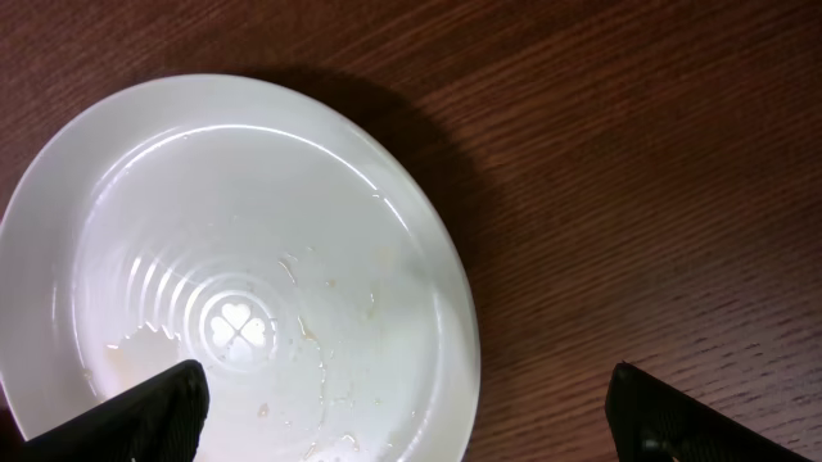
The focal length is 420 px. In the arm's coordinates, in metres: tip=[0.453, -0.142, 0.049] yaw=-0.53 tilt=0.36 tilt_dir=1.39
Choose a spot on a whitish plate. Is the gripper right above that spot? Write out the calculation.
Whitish plate: at (224, 238)
Where the gripper would land: (427, 312)
Offset right in the image ≈ -0.075 m
Offset up in the image ≈ 0.025 m
Image right, in the arm's axes = (cos(yaw), sin(yaw)) = (cos(-0.53), sin(-0.53)) = (0.863, -0.506)
Image up, in the arm's axes = (-sin(yaw), cos(yaw)) = (0.506, 0.863)
Move = offset right × image right + offset up × image up = -0.075 × (0.863, -0.506) + 0.025 × (0.506, 0.863) = (-0.052, 0.060) m
New position = tip + move = (0.453, -0.142) + (-0.052, 0.060) = (0.401, -0.082) m
Distance to move = √((-0.052)² + 0.060²) = 0.079 m
Lined up (within 0.02 m)? 0.079 ≥ 0.02, so no
